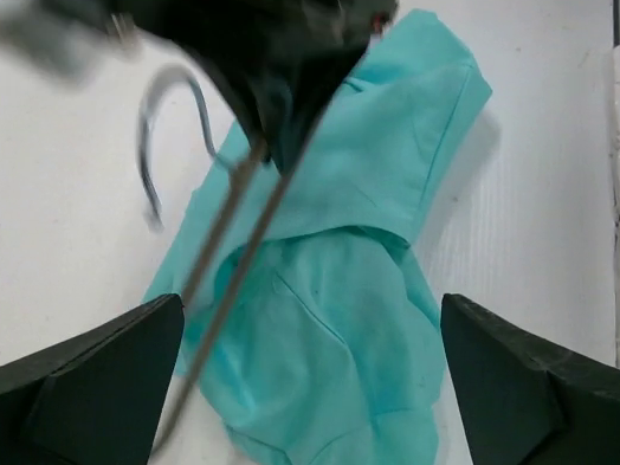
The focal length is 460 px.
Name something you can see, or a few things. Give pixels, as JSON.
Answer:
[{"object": "hanger", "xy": [254, 245]}]

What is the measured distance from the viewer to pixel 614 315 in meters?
0.304

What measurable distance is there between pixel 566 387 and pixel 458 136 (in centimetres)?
28.8

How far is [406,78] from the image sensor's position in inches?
13.46

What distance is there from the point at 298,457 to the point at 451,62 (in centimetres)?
29.8

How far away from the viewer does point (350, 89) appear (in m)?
0.364

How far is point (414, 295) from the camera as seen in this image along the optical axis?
0.314 metres

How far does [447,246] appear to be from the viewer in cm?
35.0

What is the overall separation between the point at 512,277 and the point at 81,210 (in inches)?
15.40

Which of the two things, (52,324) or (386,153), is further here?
(52,324)

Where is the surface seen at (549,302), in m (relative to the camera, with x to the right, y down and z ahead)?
(0.169, 0.049, 0.318)

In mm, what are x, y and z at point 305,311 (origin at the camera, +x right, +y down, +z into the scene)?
(-2, 51, 296)

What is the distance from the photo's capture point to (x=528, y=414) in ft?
0.269

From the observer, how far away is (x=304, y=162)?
12.65 inches

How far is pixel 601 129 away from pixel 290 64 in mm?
307

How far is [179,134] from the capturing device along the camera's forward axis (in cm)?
45.5

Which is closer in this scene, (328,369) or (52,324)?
(328,369)

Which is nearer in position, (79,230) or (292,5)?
(292,5)
